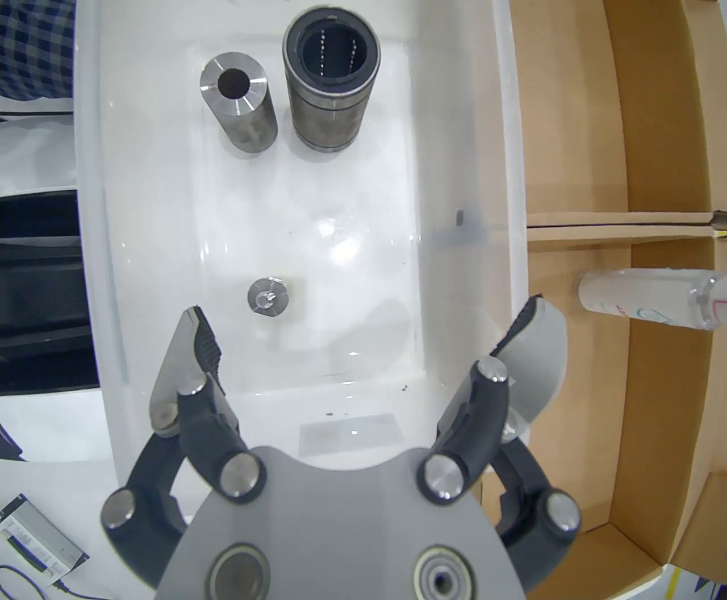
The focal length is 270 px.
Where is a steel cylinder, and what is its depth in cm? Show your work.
Position in the image: (239, 110)
Opposite edges: (216, 118), (268, 85)
Span in the image = sqrt((268 - 216)^2 + (118 - 85)^2) = 62 px
True span: about 3.5 cm
Distance from the camera = focal length * true span / span in the image = 270 * 3.5 / 62 = 15.2 cm
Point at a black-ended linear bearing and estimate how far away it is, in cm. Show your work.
Position in the image: (329, 80)
Opposite edges: (287, 84), (377, 72)
Span in the image = sqrt((377 - 287)^2 + (84 - 72)^2) = 91 px
True span: about 4.9 cm
Distance from the camera = focal length * true span / span in the image = 270 * 4.9 / 91 = 14.5 cm
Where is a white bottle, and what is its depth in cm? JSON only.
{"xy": [640, 298], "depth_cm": 18.3}
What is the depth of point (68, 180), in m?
0.375
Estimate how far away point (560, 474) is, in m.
0.254
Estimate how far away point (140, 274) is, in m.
0.195
